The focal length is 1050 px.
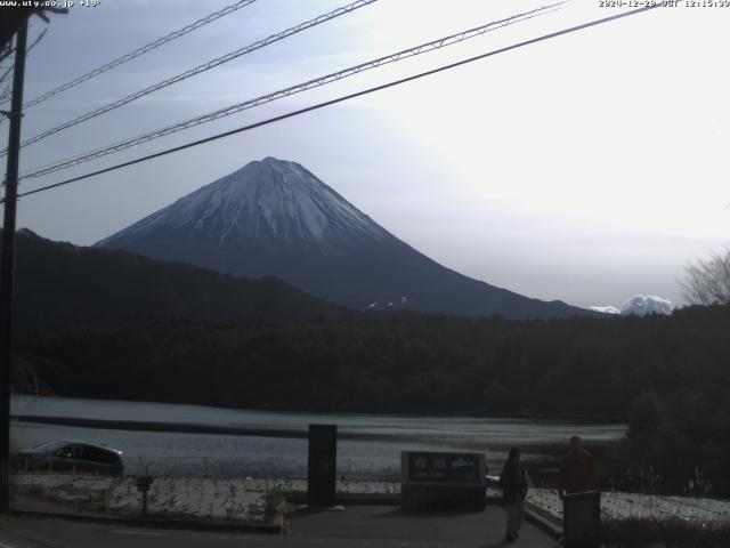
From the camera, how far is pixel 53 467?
93.1 ft

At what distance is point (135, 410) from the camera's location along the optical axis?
7781 centimetres

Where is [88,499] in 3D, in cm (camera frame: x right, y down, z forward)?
(-521, 425, 1975)

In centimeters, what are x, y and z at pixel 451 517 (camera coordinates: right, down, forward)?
(151, 426, 1831)

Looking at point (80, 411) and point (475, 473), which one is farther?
point (80, 411)

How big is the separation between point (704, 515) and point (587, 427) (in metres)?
51.9

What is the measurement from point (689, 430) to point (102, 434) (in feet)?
93.2

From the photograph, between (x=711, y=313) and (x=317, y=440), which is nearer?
(x=317, y=440)

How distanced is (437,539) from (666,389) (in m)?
56.1

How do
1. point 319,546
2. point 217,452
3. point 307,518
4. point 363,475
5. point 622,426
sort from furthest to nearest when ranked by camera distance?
point 622,426, point 217,452, point 363,475, point 307,518, point 319,546

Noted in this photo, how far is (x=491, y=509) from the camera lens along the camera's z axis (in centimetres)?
1972

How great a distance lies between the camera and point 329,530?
662 inches

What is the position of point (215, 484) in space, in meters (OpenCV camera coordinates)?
(-3.31, 4.65, 23.14)

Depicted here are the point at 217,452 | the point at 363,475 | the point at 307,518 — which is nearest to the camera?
the point at 307,518

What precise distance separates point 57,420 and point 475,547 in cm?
5345

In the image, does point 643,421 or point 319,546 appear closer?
point 319,546

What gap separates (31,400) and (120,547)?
21842 mm

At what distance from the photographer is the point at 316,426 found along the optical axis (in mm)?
19156

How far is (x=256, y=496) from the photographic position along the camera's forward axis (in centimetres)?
2069

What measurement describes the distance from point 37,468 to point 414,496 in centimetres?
1340

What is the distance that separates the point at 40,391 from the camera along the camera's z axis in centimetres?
2444

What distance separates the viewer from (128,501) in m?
19.7

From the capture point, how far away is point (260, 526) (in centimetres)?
1631
